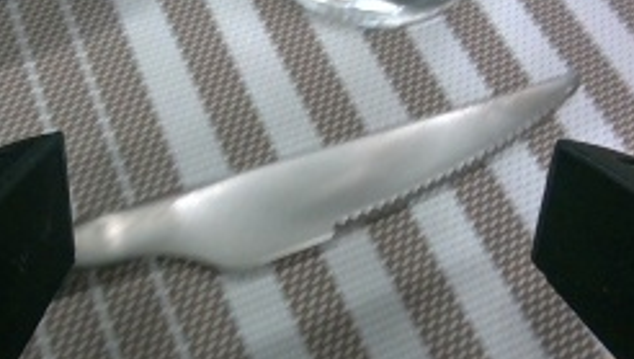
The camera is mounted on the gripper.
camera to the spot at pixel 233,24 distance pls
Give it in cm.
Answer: 14.3 centimetres.
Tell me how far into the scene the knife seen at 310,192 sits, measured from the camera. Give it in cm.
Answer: 12.5 centimetres.
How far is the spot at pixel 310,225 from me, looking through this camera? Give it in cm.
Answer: 12.3 centimetres.
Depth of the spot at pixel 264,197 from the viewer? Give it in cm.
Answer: 12.2 centimetres.
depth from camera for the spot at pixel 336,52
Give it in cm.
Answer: 14.4 centimetres.
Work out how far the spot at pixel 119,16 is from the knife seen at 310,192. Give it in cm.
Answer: 6.9 centimetres.
